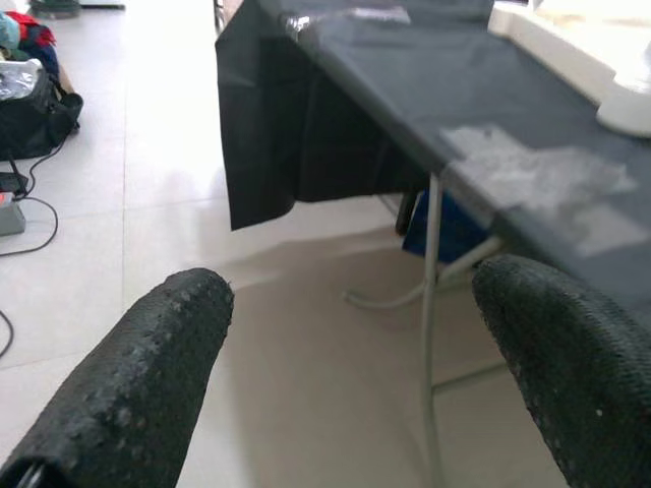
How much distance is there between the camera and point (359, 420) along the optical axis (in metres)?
0.84

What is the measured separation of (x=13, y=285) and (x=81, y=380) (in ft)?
3.81

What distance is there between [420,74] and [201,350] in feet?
1.45

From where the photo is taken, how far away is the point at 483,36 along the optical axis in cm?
58.5

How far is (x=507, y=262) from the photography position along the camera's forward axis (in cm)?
9.4

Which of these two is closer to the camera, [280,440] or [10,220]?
[280,440]

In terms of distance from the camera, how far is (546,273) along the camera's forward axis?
84mm

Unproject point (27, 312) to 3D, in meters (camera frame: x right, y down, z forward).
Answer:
(-0.686, 0.155, 0.921)

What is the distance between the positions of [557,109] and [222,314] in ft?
1.45

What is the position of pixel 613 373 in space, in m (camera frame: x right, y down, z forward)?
(0.042, 0.019, 0.061)

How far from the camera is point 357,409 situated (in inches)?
33.88

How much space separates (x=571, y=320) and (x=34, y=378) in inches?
40.21

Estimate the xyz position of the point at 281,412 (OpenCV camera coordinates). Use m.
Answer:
(-0.103, 0.343, 0.840)

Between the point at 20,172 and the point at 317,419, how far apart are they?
1210mm

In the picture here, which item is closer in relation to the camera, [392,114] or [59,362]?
[392,114]

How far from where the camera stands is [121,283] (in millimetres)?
1027

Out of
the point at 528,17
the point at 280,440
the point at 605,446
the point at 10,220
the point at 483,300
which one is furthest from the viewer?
the point at 10,220

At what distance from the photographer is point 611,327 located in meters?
0.07

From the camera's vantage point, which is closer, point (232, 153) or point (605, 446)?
point (605, 446)

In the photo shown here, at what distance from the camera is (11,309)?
0.92m

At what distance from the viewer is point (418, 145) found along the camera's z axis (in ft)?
1.14

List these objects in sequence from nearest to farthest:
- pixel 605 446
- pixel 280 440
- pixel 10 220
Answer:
pixel 605 446
pixel 280 440
pixel 10 220
